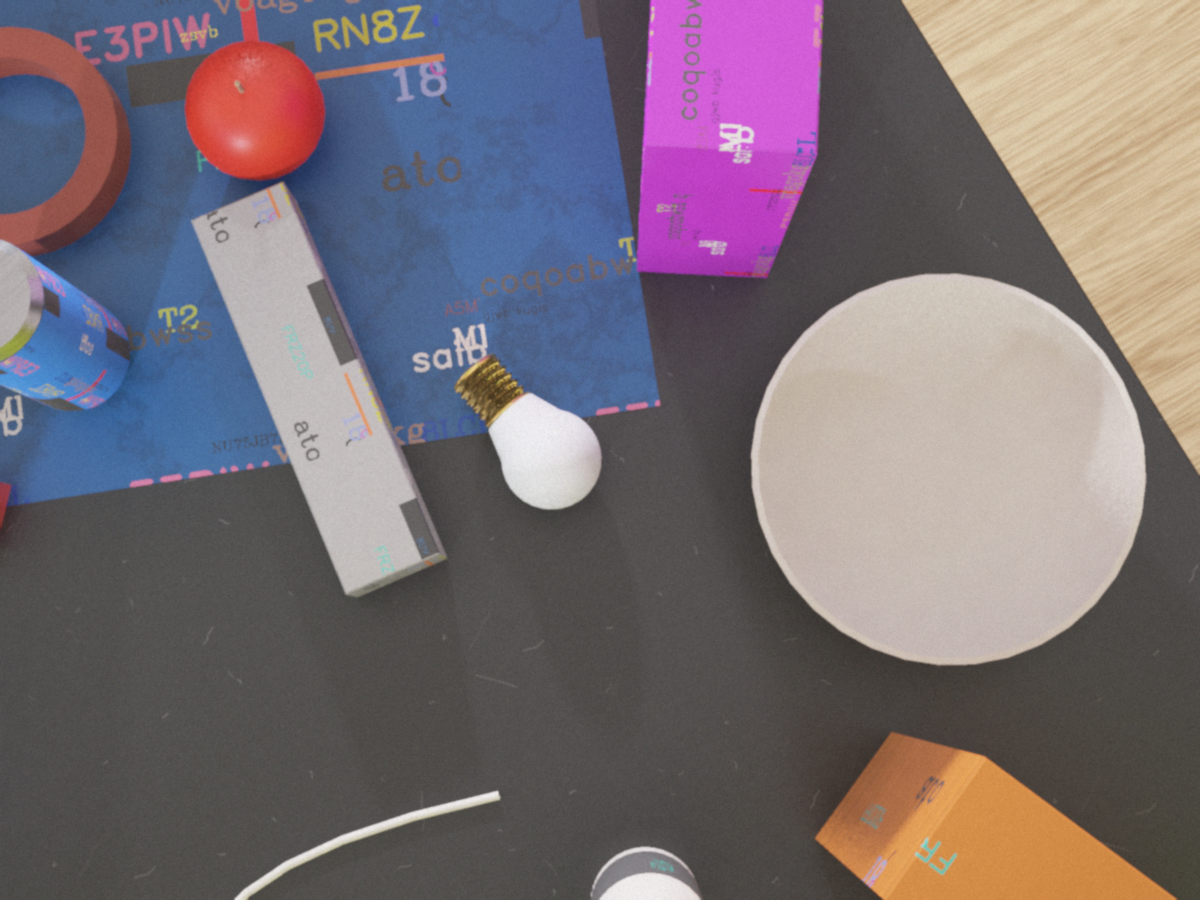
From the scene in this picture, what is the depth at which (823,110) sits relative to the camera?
83.2cm

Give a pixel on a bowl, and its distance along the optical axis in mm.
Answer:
[948, 469], 807 mm

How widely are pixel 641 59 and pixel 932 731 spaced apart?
1.141ft

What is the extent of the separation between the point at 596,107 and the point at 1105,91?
1116 millimetres

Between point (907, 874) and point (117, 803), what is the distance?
1.265 ft

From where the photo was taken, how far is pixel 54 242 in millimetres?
816

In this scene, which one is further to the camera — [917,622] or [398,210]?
[398,210]

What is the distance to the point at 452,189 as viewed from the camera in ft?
2.719

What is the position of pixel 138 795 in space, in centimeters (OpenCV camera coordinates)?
(-21.2, 15.9, 79.6)

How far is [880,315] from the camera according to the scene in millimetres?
783

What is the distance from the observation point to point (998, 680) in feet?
2.622

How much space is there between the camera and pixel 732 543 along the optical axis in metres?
0.808

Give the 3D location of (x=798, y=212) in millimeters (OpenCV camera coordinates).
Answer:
(95, -114, 826)

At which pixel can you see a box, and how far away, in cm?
[319, 390], 78.1 cm

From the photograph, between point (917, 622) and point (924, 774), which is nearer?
point (924, 774)

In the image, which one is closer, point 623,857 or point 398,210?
point 623,857

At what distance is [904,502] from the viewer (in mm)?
805

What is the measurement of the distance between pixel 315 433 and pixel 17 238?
0.560ft

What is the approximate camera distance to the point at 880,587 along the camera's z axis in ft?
2.597
